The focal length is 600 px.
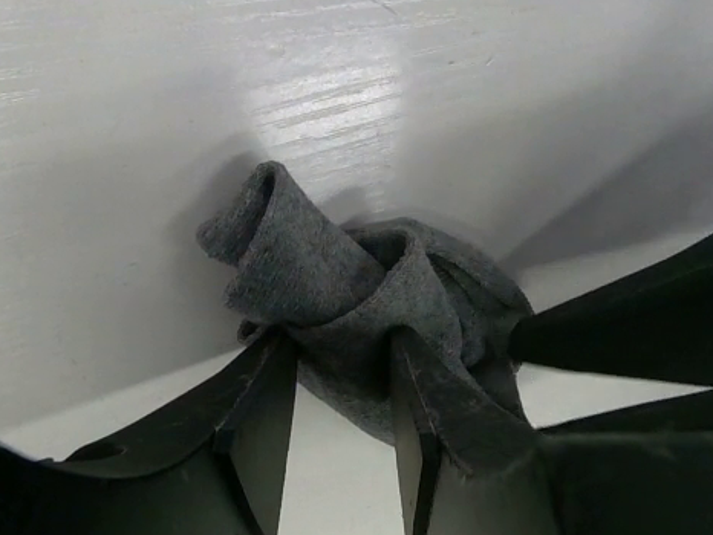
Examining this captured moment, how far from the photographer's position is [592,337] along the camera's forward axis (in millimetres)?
153

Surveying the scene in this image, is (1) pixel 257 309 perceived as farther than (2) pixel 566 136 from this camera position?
No

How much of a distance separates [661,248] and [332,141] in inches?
5.03

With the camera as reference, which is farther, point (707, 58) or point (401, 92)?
point (707, 58)

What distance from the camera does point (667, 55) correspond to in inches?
6.31

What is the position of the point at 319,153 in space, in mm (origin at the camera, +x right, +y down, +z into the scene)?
(-8, -26, 136)

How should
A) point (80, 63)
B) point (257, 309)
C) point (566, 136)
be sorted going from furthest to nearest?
point (566, 136)
point (257, 309)
point (80, 63)

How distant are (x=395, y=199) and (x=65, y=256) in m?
0.076

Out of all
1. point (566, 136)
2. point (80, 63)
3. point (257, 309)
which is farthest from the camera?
point (566, 136)

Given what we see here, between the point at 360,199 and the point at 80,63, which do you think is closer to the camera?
the point at 80,63

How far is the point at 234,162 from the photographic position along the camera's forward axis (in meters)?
0.130

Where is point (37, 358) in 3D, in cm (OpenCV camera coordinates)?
(-7.2, 2.0, 13.5)

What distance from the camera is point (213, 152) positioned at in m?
0.127

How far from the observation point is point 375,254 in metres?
0.147

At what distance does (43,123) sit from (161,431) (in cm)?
6.6

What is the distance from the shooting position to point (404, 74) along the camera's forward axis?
13.4 cm

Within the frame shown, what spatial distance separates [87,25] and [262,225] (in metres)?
0.048

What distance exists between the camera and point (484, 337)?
0.167 m

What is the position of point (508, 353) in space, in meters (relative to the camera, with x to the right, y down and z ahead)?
(0.042, 0.024, 0.164)

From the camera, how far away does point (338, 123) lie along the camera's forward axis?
0.134 metres

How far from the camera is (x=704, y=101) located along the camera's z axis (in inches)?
6.86

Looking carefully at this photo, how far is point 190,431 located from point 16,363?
0.074 meters

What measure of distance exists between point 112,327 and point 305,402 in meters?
0.059
